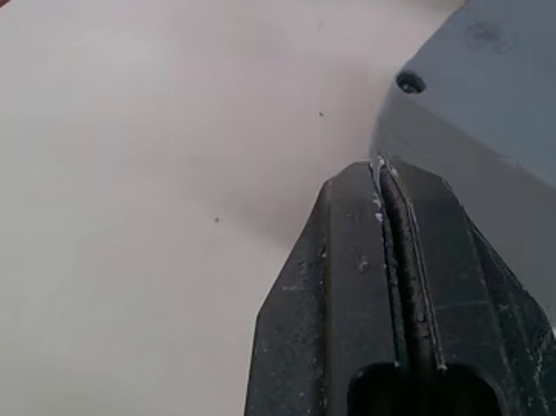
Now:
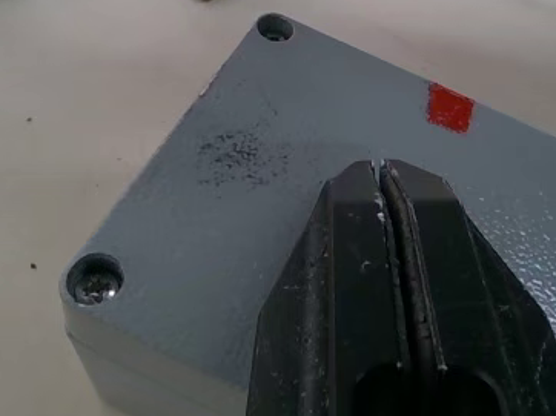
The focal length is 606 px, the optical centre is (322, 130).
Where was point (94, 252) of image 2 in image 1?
[409, 69]
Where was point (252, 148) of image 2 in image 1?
[496, 34]
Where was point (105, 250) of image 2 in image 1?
[415, 70]
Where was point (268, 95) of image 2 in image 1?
[508, 7]
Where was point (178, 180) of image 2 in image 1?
[454, 43]
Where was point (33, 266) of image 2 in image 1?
[322, 113]
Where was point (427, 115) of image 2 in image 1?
out of view
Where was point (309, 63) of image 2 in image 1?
out of view
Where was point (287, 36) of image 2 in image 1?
out of view
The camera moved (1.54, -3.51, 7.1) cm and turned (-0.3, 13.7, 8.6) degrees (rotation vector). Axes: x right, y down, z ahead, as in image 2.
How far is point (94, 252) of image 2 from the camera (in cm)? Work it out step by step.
Same point in image 1: (409, 69)
Lens distortion: small
Without the rotation = (409, 69) rotated by (0.3, -13.7, -8.6) degrees = (254, 65)
Disparity in y = 65 - 252 = -187 px
Pixels from centre = 65 - 130 = -65 px
Depth = (focal length * move down - pixels from centre * move ahead) / disparity = (606 * (-3.51) - (-65) * 7.1) / (-187) = (-2127.06 - (-461.5)) / (-187) = -1665.56 / (-187) = 8.9 cm
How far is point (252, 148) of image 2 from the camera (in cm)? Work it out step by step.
Same point in image 1: (496, 34)
Lens distortion: small
Without the rotation = (496, 34) rotated by (0.3, -13.7, -8.6) degrees = (331, 21)
Disparity in y = 21 - 148 = -127 px
Pixels from centre = 21 - 130 = -109 px
Depth = (focal length * move down - pixels from centre * move ahead) / disparity = (606 * (-3.51) - (-109) * 7.1) / (-127) = (-2127.06 - (-773.9)) / (-127) = -1353.16 / (-127) = 10.7 cm
